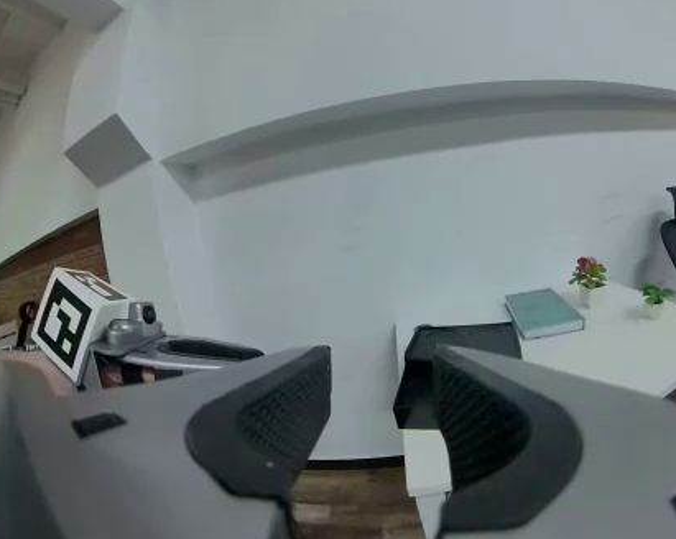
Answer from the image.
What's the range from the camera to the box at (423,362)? 49.0 centimeters
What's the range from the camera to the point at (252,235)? 89.1 centimeters
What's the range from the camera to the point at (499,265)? 75.4 centimeters
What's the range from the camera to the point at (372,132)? 72.8 centimeters
